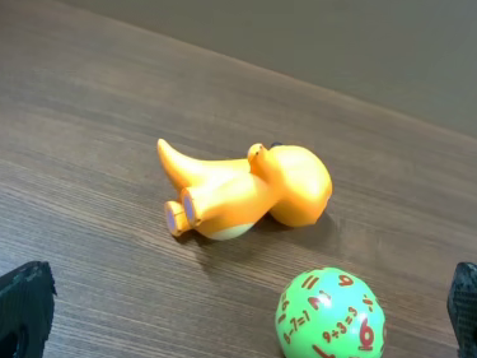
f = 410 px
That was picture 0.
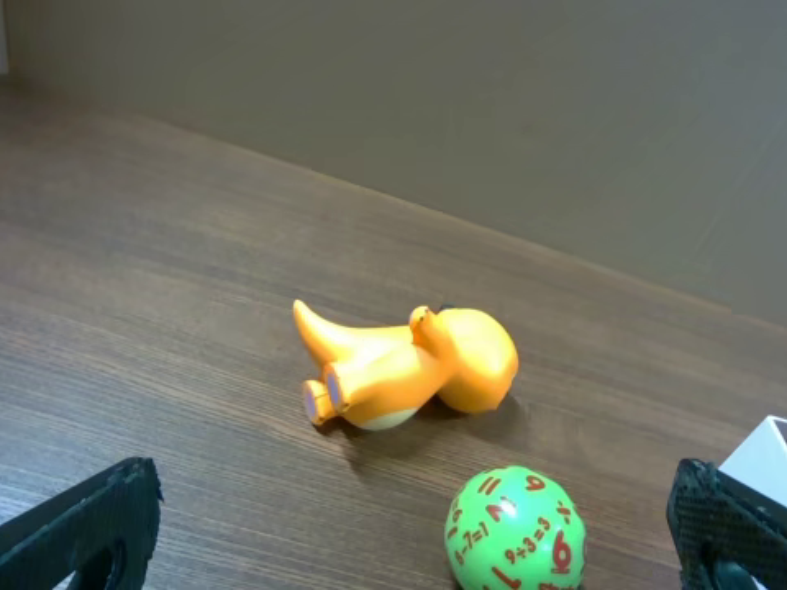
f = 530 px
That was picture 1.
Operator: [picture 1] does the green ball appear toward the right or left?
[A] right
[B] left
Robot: [A]
